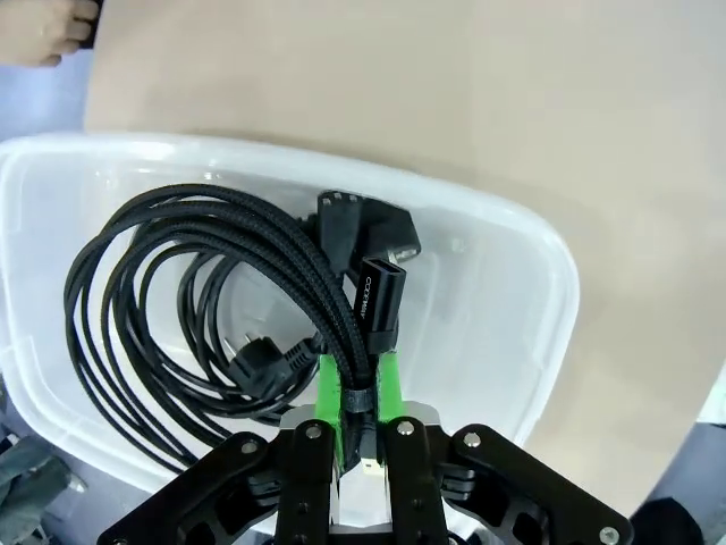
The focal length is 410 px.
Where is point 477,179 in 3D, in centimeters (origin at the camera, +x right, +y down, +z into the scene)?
(7.4, -6.4, 25.3)

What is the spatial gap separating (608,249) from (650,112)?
106mm

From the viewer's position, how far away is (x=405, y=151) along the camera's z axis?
0.252 m

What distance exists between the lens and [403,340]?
0.922 ft

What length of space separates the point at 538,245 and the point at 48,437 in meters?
0.328

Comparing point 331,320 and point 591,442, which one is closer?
point 331,320

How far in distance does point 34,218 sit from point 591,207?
37.8cm

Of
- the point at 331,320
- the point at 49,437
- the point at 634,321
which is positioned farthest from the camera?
the point at 634,321

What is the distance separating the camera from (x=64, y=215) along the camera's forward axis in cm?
23.8

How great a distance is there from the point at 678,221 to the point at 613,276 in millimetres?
72

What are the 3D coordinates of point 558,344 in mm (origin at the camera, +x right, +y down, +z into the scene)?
(84, 28, 162)

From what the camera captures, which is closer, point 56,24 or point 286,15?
point 286,15

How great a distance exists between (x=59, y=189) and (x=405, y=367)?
0.908 ft

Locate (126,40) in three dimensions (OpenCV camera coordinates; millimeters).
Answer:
(-181, -184, 241)

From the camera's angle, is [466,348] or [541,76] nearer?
[541,76]

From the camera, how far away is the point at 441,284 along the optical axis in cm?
26.7

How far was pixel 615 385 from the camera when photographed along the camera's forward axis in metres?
0.290

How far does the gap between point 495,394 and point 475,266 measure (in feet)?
0.350

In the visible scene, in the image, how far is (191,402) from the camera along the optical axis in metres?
0.248

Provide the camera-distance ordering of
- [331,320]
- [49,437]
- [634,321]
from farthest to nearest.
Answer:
[634,321] → [49,437] → [331,320]

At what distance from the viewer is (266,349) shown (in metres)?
0.256

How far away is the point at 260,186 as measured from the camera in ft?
0.837

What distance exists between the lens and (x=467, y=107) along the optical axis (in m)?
0.239
